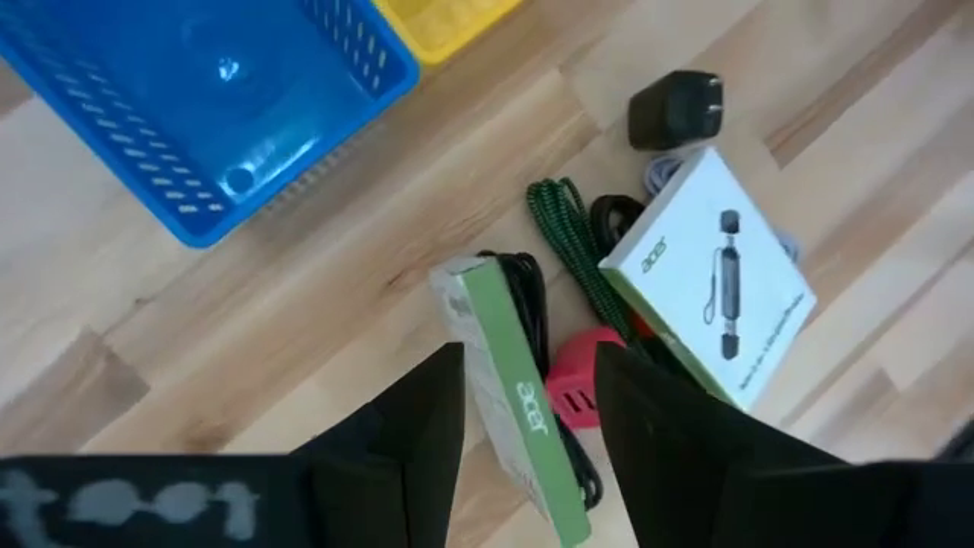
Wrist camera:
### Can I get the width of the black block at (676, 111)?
The black block at (676, 111): about 4.9 centimetres.

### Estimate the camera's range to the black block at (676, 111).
Approximately 24.2 centimetres.

